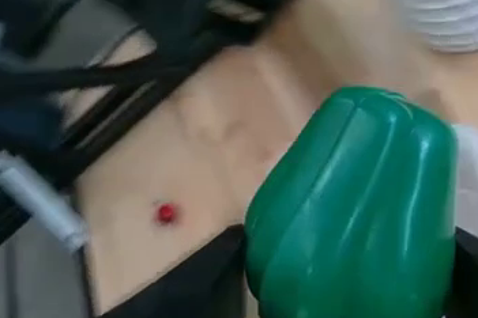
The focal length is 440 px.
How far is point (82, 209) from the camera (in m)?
0.601
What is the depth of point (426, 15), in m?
0.353
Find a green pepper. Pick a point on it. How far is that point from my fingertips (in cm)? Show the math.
Where the fingertips would meet: at (349, 245), depth ≈ 10.9 cm
Green pepper: at (350, 223), depth ≈ 8.7 cm
Ahead = object depth − fingertip depth = 8.7 − 10.9 = -2.2 cm
Right of the fingertips ≈ -0.2 cm
Down from the fingertips ≈ -0.8 cm
Distance = √(ahead² + right² + down²) = √((-2.2)² + (-0.2)² + (-0.8)²) = 2.3 cm
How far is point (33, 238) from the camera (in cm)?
217.3
